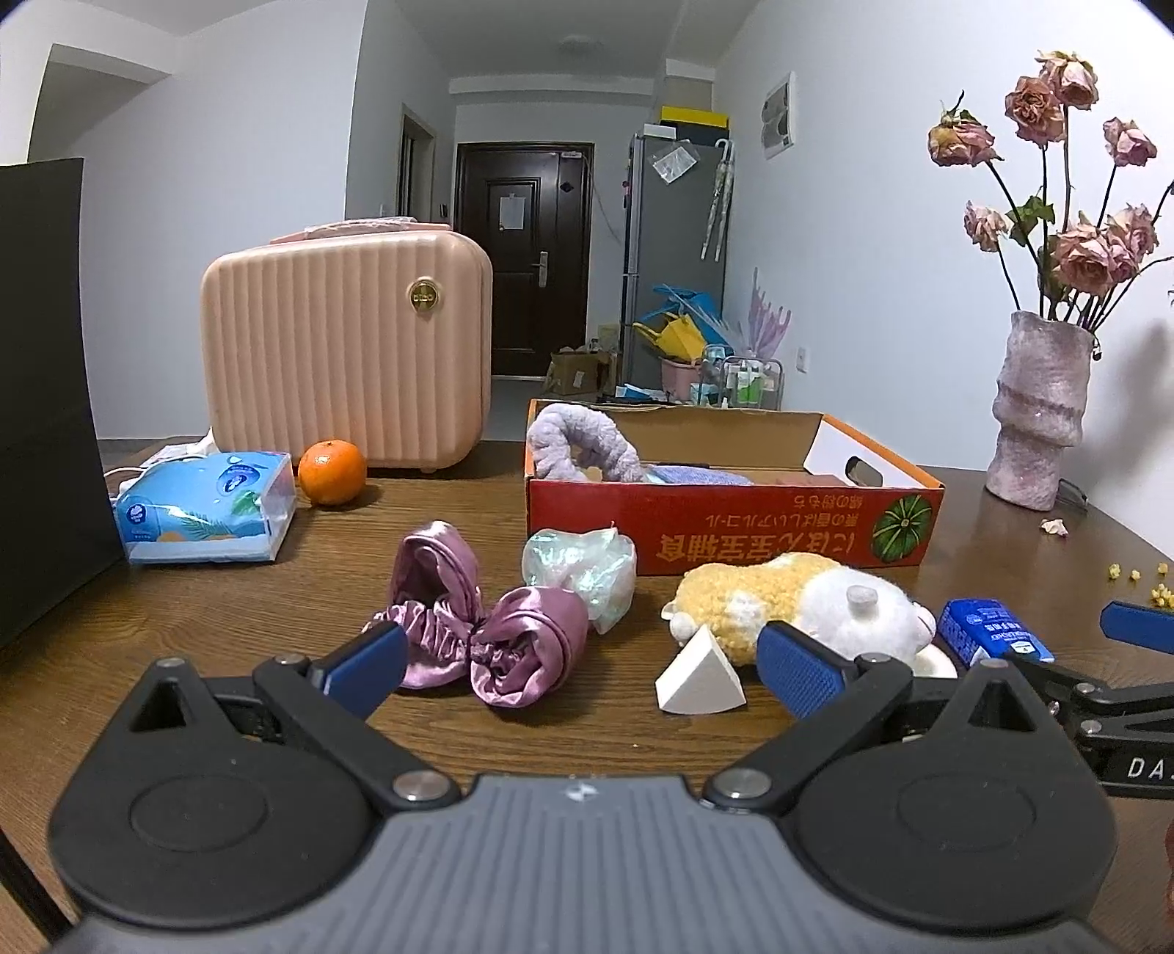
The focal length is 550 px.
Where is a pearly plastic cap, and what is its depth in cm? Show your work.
Location: (580, 566)
Edge pixels: (536, 533), (632, 597)
Apparent span = √((632 - 536)² + (597 - 533)²) = 115 px
Physical span ≈ 6.4 cm
Depth = focal length · physical span / apparent span = 550 · 6.4 / 115 = 30.6 cm
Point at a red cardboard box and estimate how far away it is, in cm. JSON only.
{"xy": [726, 525], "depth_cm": 35.6}
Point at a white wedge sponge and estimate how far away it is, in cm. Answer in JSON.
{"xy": [698, 679], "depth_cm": 24.0}
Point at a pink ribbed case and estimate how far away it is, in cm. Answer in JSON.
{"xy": [345, 345], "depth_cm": 45.9}
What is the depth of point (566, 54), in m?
3.08
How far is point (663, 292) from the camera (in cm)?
264.3
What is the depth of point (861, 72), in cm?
111.4
